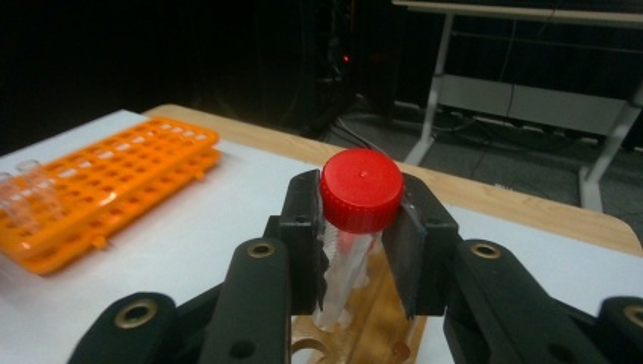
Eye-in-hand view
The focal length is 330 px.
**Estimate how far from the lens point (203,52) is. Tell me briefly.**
About 1.57m from the camera.

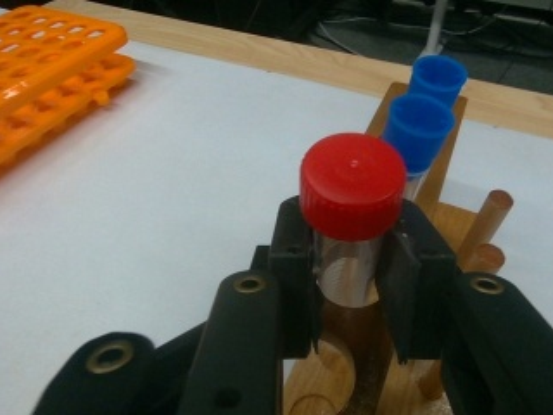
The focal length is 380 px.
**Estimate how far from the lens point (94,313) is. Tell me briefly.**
About 0.20m from the camera.

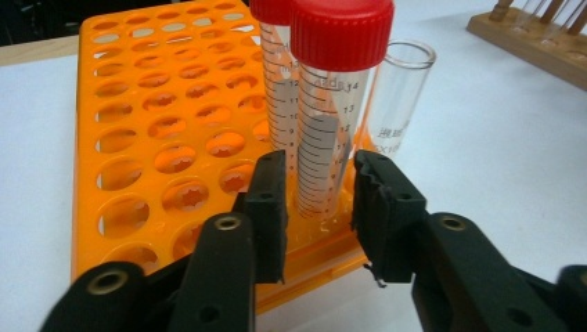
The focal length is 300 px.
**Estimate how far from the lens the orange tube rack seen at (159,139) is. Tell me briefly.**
About 0.14m from the camera.

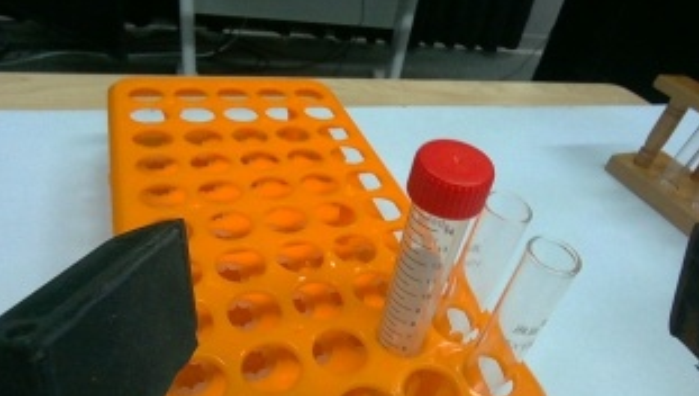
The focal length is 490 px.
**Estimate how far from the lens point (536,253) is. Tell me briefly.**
About 0.13m from the camera.

